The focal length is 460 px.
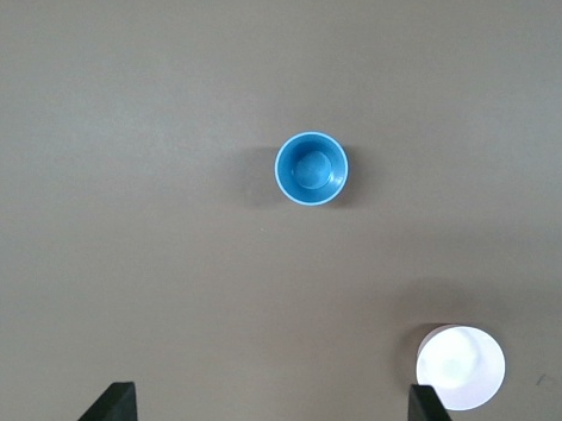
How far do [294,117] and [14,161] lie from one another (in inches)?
15.49

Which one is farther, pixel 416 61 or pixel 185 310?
pixel 185 310

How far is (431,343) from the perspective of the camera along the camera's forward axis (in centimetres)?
62.1

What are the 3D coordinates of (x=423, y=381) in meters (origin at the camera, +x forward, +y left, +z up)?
(0.627, -0.200, -0.241)

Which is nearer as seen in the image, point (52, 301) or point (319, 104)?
point (319, 104)

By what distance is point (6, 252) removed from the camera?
2.196 ft

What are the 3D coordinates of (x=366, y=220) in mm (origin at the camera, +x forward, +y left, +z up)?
(632, -118, -14)

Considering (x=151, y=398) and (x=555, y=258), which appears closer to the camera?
(x=555, y=258)

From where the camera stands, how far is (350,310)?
64.2 cm

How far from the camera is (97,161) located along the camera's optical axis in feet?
2.136

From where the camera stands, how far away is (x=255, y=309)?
2.136 ft

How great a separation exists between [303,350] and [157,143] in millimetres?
354

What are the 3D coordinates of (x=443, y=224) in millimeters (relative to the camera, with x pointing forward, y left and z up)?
(625, -224, -19)

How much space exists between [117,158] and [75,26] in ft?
0.595

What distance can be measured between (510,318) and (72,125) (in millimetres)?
666

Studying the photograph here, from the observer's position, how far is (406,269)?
0.633 metres

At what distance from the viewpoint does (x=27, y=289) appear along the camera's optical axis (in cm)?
67.1

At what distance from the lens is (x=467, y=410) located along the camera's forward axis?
0.641 m

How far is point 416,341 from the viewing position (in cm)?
63.9

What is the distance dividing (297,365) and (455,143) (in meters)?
0.381

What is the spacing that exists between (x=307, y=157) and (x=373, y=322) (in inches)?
9.82
